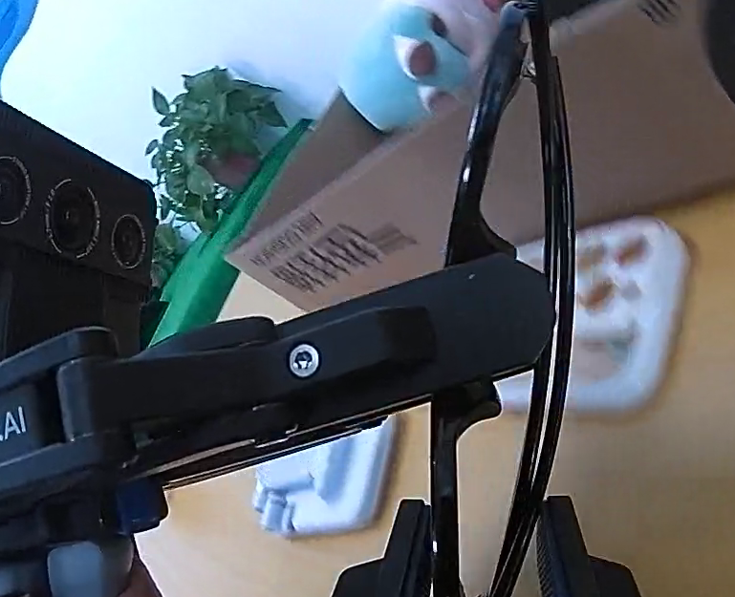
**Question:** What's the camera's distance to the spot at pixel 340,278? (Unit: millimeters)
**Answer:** I'd say 378 mm.

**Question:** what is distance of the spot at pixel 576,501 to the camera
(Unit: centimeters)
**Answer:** The camera is 17.5 cm from the spot at pixel 576,501.

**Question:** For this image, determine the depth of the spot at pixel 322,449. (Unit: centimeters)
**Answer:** Approximately 30.6 cm.

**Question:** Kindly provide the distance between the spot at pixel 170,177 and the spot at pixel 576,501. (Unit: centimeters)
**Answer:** Estimated: 144.1 cm.

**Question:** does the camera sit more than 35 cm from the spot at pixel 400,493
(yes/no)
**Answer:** No

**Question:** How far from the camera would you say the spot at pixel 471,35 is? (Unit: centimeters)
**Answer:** Approximately 45.0 cm.

